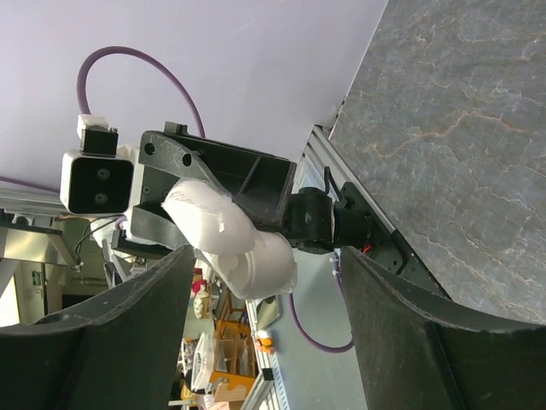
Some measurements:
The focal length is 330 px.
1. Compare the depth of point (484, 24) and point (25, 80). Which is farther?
point (25, 80)
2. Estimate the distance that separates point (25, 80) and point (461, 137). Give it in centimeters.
70.4
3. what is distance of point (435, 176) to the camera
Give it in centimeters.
42.0
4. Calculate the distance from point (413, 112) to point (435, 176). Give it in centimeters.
10.8
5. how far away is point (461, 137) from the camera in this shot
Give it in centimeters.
39.0
